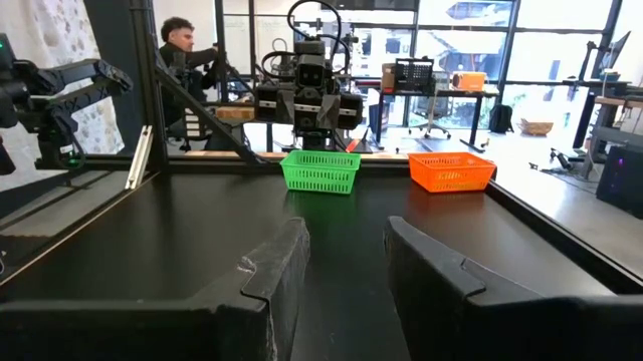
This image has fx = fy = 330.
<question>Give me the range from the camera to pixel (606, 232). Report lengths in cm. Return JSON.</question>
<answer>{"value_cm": 218}</answer>
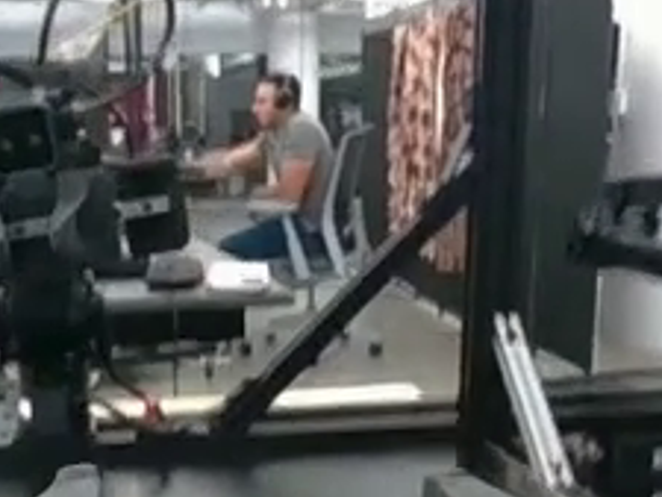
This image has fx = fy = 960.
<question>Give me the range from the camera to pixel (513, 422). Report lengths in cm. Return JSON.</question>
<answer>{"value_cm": 82}</answer>
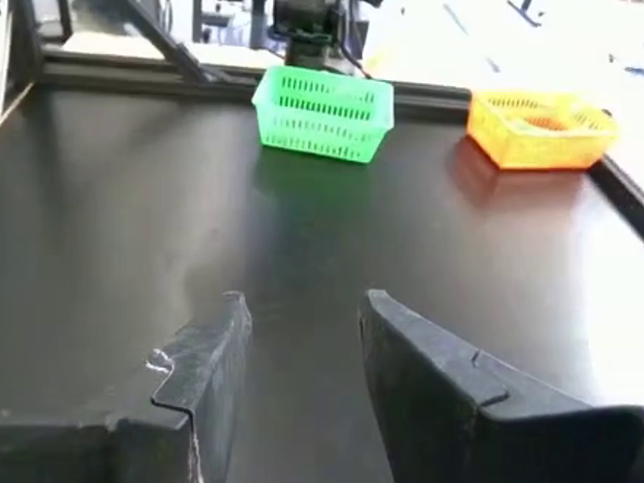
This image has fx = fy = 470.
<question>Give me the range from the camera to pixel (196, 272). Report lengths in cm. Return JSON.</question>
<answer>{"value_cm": 38}</answer>
